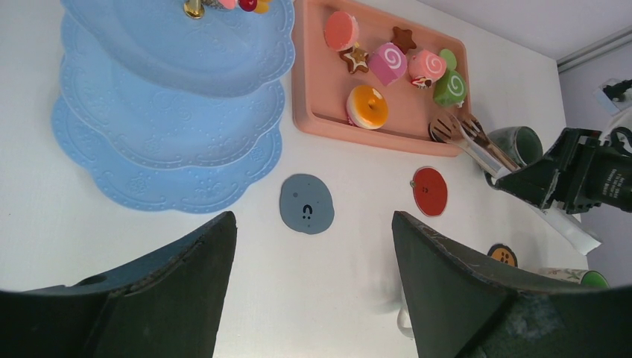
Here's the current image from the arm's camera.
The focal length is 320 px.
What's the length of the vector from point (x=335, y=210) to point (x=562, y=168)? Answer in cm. 28.5 cm.
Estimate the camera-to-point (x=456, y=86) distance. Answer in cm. 56.9 cm.
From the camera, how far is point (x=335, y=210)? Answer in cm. 48.1 cm.
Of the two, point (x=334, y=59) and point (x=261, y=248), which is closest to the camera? Point (x=261, y=248).
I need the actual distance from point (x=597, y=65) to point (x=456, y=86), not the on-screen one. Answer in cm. 51.5 cm.
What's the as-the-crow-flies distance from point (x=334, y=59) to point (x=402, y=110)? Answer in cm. 14.7 cm.
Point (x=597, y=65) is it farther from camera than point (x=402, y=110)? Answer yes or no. Yes.
